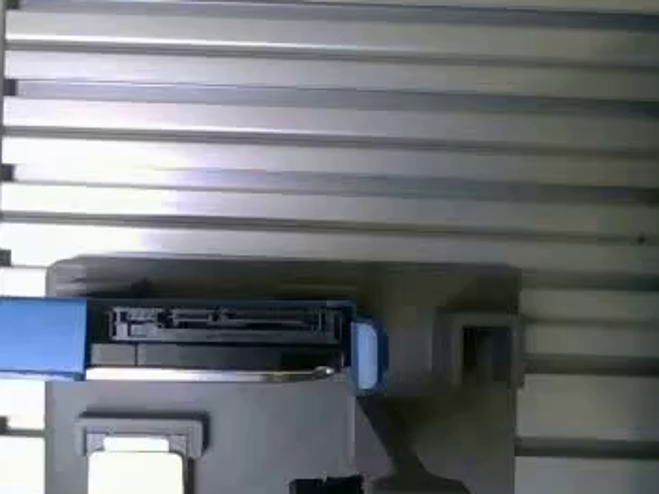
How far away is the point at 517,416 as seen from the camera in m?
0.348

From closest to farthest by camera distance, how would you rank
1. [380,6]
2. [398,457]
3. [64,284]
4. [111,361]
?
[111,361] < [398,457] < [64,284] < [380,6]

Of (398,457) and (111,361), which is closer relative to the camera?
(111,361)

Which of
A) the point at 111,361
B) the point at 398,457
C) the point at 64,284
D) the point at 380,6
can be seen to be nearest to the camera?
the point at 111,361

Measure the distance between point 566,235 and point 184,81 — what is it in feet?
0.619

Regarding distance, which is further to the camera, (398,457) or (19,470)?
(19,470)

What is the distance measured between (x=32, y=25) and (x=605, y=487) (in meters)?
0.342

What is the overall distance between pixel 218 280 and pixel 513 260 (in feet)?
0.445

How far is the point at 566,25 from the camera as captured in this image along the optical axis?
0.353 metres

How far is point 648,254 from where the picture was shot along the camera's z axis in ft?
1.162

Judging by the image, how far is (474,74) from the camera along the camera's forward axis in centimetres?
35.0

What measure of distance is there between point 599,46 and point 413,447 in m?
0.202

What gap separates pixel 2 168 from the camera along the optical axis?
33.9 cm

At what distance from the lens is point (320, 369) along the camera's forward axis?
191 mm

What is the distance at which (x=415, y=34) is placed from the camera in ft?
1.144

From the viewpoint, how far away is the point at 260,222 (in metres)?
0.343

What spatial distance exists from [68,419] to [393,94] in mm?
210

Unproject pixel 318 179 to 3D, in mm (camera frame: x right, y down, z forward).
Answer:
(-6, -31, 345)

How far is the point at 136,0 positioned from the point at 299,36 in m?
0.078

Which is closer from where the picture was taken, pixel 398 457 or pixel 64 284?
pixel 398 457

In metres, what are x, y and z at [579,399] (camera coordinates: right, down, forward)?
(0.115, 0.071, 0.351)

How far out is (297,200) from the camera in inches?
13.55

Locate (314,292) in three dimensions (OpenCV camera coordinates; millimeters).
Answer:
(-7, 21, 342)
